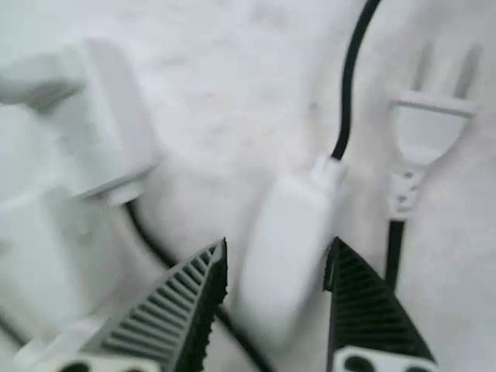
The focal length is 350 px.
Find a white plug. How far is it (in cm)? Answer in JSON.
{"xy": [291, 235], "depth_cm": 12.4}
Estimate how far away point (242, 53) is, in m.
0.120
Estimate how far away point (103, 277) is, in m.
0.136
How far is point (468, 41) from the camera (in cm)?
10.5
